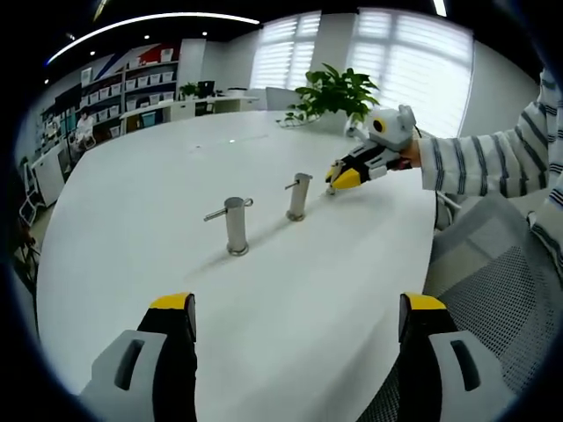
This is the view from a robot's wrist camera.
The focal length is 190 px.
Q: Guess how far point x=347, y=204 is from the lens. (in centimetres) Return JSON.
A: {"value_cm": 32.0}
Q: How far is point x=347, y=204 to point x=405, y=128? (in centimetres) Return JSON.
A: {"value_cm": 17.0}
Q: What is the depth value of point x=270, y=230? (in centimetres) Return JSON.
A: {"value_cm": 23.9}
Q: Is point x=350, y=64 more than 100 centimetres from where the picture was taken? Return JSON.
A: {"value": true}
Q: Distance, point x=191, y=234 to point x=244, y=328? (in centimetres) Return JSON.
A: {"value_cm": 13.5}
